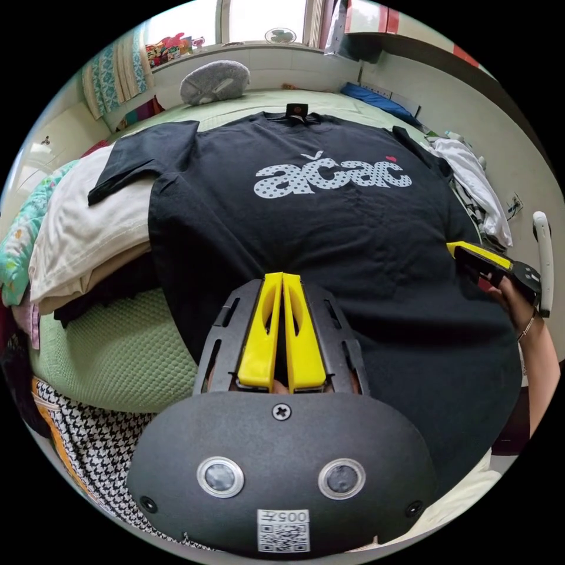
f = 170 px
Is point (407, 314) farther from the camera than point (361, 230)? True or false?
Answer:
False
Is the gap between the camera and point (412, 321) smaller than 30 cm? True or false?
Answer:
True
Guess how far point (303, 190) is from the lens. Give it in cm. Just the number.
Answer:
20.9
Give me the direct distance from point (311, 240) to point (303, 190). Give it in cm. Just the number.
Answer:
8.7
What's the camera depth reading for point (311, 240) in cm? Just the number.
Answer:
18.2
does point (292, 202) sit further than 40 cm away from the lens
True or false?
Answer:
False
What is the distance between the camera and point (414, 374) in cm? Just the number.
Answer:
14.0
